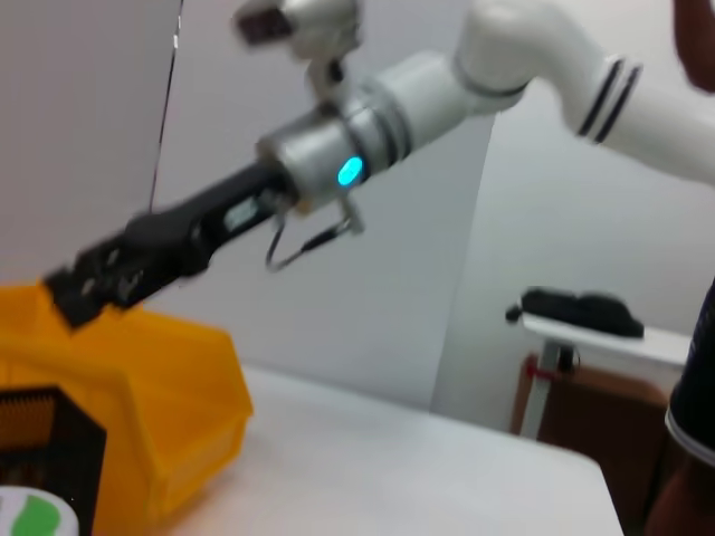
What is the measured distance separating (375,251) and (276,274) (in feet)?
0.42

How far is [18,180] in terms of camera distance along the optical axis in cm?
76.9

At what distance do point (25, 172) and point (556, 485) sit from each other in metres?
0.66

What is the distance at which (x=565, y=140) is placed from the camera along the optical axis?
2.54 metres

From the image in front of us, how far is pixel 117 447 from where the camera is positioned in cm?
42.1

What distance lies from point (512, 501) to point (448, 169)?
0.37m

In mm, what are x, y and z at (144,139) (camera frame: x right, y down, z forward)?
(-245, -158, 817)

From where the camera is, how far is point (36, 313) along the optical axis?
1.891 ft

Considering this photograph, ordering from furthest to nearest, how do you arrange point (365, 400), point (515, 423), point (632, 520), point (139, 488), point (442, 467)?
1. point (515, 423)
2. point (632, 520)
3. point (365, 400)
4. point (442, 467)
5. point (139, 488)

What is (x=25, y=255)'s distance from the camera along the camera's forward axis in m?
0.78

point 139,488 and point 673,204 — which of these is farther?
point 673,204

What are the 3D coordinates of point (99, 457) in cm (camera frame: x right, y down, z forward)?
(-12.7, 9.5, 34.9)

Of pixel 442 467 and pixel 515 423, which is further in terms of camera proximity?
pixel 515 423

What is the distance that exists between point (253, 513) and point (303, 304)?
36.0 cm

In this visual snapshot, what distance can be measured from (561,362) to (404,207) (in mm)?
1529

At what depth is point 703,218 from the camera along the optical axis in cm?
248.7

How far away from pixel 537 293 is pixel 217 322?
1.52m

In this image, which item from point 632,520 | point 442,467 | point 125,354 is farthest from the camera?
point 632,520

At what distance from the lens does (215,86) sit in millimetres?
830

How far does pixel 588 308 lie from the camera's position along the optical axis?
204.1cm

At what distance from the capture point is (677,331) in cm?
256.1

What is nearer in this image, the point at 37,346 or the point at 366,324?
the point at 37,346

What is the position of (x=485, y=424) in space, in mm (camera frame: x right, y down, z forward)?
(545, 621, 2752)
